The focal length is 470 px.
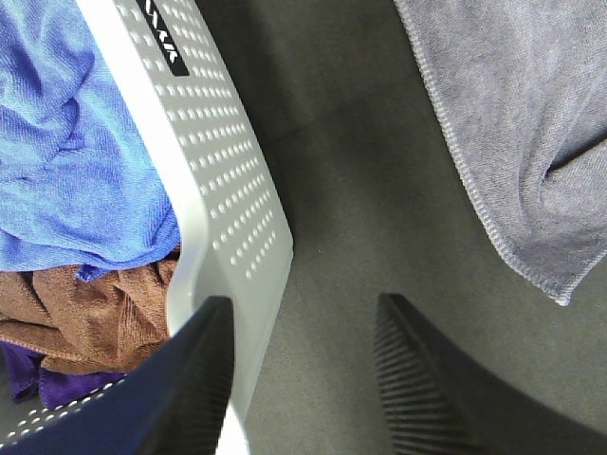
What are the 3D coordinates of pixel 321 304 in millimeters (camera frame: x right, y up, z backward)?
(14, -69, -328)

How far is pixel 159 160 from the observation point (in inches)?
5.99

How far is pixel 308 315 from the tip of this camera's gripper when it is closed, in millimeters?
215

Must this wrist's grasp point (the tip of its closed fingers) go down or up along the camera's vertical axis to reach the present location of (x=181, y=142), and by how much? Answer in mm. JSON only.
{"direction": "up", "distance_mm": 53}

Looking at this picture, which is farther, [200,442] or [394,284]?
[394,284]

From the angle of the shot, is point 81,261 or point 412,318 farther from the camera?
point 81,261

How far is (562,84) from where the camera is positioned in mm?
275

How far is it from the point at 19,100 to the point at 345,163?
0.184 meters

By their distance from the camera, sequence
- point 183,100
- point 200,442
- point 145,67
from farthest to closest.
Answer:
point 183,100, point 145,67, point 200,442

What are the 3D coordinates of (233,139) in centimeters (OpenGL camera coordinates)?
(-3.4, 3.4, -23.4)

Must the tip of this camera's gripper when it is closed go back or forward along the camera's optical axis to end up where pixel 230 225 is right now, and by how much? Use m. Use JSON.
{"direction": "forward", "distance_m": 0.064}

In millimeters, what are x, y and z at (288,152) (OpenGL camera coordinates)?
(-8, 36, -306)

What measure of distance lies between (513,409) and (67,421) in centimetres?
6.4

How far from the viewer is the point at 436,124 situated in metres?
0.291

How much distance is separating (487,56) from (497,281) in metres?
0.142

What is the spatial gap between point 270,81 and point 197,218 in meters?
0.168

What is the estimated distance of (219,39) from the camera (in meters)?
0.296

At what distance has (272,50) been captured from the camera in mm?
293

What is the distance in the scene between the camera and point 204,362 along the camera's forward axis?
9.4 centimetres

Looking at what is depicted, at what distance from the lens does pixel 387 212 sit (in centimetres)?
30.7

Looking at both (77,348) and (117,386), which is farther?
(77,348)

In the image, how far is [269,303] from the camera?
0.717ft

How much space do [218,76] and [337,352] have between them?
20.4cm

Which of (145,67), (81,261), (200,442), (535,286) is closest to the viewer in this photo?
(200,442)

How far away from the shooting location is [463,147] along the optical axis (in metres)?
0.291

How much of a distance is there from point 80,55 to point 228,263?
5.79 inches

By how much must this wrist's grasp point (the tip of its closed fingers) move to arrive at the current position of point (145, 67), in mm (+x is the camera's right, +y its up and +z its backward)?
(-51, 77, -33)
